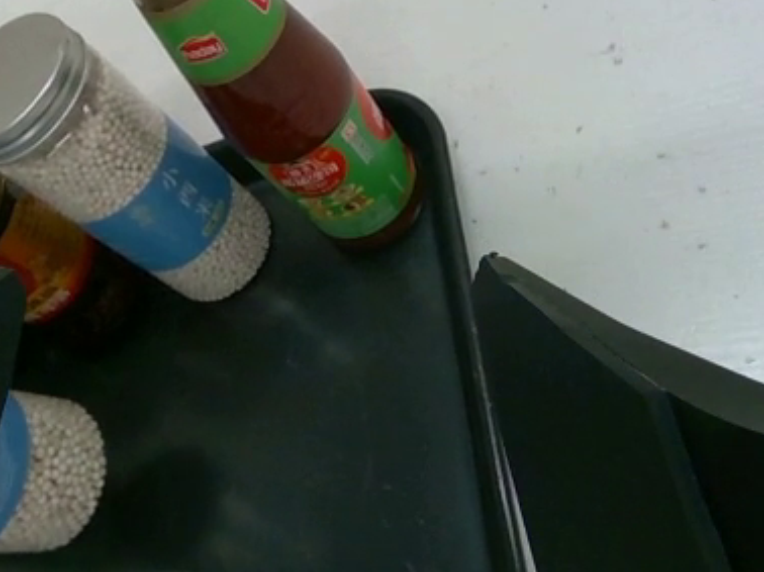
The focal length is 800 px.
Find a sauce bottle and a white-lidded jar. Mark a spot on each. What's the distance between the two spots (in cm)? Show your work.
Sauce bottle: pixel (271, 79), depth: about 26.1 cm
White-lidded jar: pixel (41, 110), depth: about 26.7 cm
Difference in the image plane: about 7.8 cm
Depth difference = 26.7 - 26.1 = 0.6 cm
Straight-line distance = sqrt(difference in the image plane^2 + depth difference^2) = sqrt(7.8^2 + 0.6^2) = 7.8 cm
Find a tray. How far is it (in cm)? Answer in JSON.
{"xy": [306, 500], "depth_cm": 31.0}
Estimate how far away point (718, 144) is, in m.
0.301
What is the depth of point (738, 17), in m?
0.322
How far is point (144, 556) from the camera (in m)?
0.332
